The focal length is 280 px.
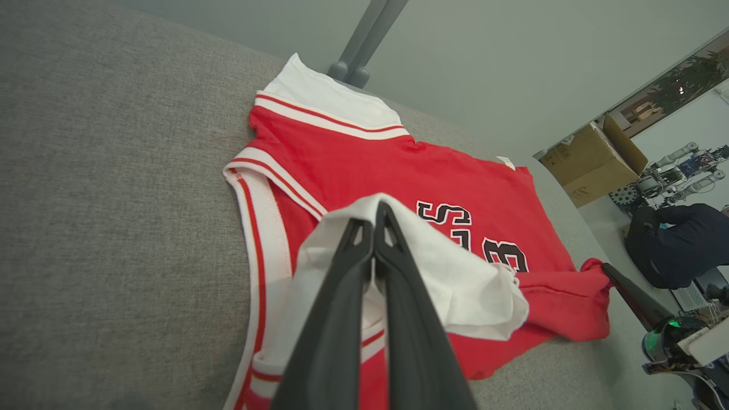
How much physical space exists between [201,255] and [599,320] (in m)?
0.371

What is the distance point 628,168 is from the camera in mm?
971

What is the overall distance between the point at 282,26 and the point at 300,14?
3.8 cm

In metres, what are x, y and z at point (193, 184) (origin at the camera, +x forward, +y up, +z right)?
(0.145, 0.006, -0.089)

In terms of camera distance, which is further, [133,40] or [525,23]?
[525,23]

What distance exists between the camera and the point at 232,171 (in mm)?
158

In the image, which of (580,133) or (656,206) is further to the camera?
(656,206)

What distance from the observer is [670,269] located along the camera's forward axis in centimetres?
146.0

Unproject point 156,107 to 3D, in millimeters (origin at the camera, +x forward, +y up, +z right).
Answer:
(157, 51, -120)

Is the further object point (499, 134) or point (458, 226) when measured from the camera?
point (499, 134)

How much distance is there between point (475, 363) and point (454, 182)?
6.26 inches

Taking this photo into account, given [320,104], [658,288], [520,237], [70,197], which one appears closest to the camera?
[70,197]

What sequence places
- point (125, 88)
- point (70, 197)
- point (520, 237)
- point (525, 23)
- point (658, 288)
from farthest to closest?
point (658, 288) > point (525, 23) > point (520, 237) > point (125, 88) > point (70, 197)

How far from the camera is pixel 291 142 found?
192mm

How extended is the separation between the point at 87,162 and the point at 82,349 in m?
0.082

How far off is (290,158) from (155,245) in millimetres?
91

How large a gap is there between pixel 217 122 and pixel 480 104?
2.394ft

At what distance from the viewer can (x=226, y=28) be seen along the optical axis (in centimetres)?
44.9

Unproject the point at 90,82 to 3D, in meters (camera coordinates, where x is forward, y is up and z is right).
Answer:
(0.144, 0.062, -0.149)

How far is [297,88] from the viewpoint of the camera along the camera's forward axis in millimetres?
228

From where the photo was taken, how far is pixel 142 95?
0.157m

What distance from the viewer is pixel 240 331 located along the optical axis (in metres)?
0.123

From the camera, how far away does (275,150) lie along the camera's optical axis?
177 millimetres
